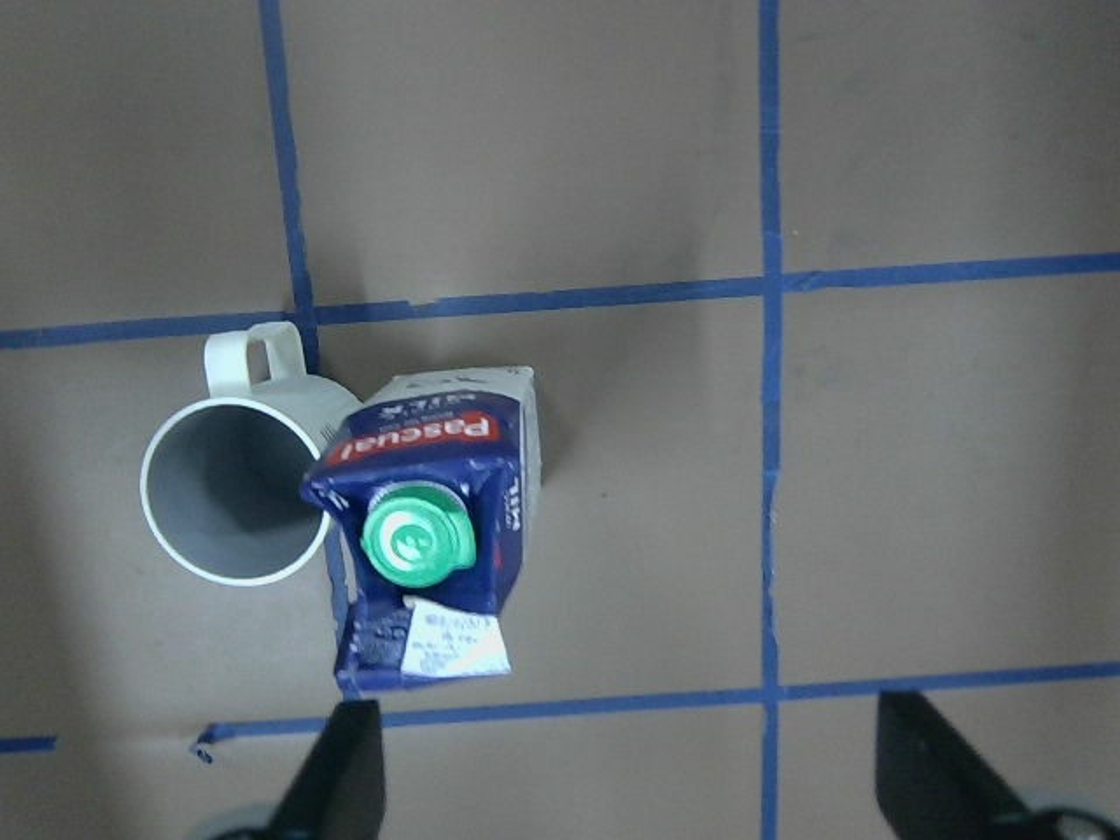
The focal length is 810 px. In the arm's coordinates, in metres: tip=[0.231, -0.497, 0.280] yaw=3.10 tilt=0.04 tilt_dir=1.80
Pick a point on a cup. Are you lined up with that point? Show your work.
Cup: at (228, 462)
Where the gripper would land: (581, 447)
Offset right in the picture ≈ -0.179 m
Offset up in the picture ≈ 0.003 m
Picture right, in the arm's axes = (cos(yaw), sin(yaw)) = (cos(3.10), sin(3.10)) = (-0.999, 0.042)
Picture up, in the arm's axes = (-sin(yaw), cos(yaw)) = (-0.042, -0.999)
Move = offset right × picture right + offset up × picture up = -0.179 × (-0.999, 0.042) + 0.003 × (-0.042, -0.999) = (0.179, -0.011) m
Target = tip + move = (0.231, -0.497) + (0.179, -0.011) = (0.410, -0.508) m
Distance to move = √(0.179² + (-0.011)²) = 0.179 m
Lined up (within 0.02 m)? 0.179 ≥ 0.02, so no
